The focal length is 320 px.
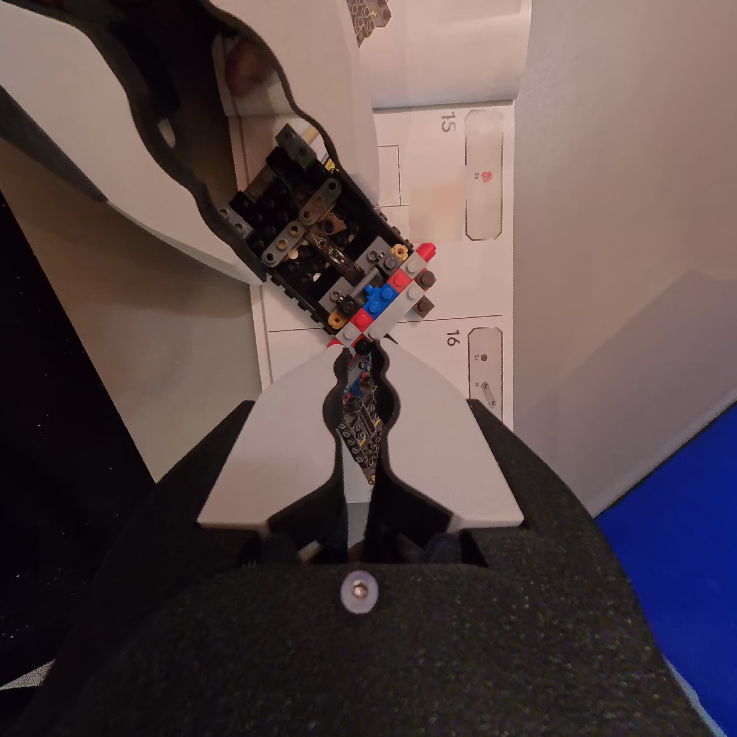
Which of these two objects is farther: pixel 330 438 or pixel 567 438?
pixel 567 438

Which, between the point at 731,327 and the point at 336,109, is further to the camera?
the point at 731,327

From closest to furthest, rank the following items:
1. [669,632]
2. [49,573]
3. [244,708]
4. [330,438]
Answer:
[244,708]
[330,438]
[669,632]
[49,573]

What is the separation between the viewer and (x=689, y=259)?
158 millimetres

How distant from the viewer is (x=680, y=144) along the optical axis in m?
0.15

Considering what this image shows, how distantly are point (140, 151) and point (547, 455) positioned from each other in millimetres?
212

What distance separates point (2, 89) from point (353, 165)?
92mm

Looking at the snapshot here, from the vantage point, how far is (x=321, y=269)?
0.15 m

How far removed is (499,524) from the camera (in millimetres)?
63

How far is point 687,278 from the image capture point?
16.0 cm

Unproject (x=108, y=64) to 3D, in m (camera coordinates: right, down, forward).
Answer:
(-0.066, -0.077, 0.081)

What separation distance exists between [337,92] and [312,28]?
14 millimetres

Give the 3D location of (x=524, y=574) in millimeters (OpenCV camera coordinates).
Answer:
(27, 35, 55)

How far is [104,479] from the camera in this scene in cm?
18.7

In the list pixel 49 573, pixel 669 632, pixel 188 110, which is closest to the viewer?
pixel 669 632

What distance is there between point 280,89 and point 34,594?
0.32m

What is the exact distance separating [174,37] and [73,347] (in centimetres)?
15.0

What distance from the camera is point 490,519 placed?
0.06 meters

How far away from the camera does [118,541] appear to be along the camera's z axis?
2.35 inches

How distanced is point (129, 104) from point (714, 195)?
0.783 feet

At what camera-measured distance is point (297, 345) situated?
15.8 centimetres

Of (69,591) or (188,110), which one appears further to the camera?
(69,591)

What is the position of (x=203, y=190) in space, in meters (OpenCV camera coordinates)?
(-0.058, -0.062, 0.112)
